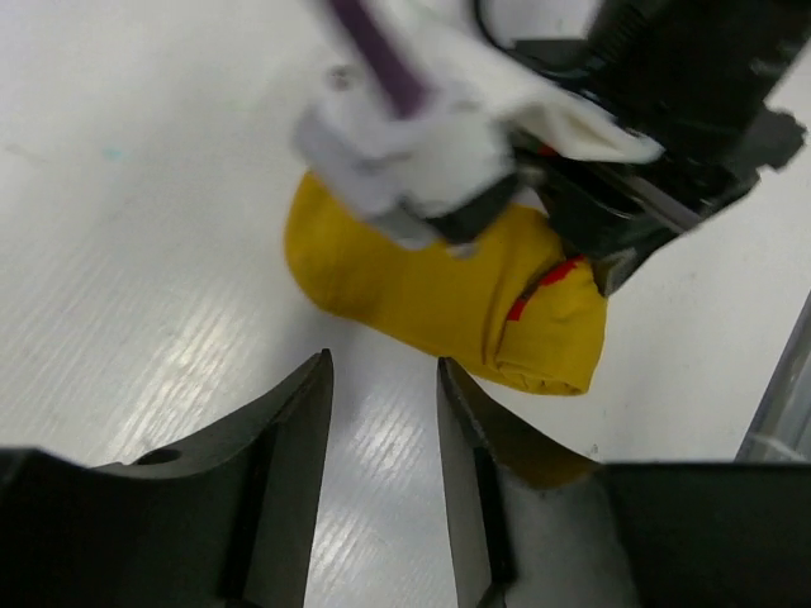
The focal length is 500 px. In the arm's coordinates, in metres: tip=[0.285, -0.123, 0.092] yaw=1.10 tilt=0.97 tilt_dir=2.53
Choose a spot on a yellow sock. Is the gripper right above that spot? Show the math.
Yellow sock: at (516, 310)
Where the gripper would land: (355, 357)
Offset right in the picture ≈ 0.075 m
Offset up in the picture ≈ 0.023 m
Picture right, in the arm's axes = (cos(yaw), sin(yaw)) = (cos(1.10), sin(1.10)) = (0.454, 0.891)
Picture up, in the arm's axes = (-sin(yaw), cos(yaw)) = (-0.891, 0.454)
Move = offset right × picture right + offset up × picture up = 0.075 × (0.454, 0.891) + 0.023 × (-0.891, 0.454) = (0.014, 0.077) m
New position = tip + move = (0.285, -0.123) + (0.014, 0.077) = (0.299, -0.046) m
Distance to move = √(0.014² + 0.077²) = 0.078 m
Lined up (within 0.02 m)? 0.078 ≥ 0.02, so no
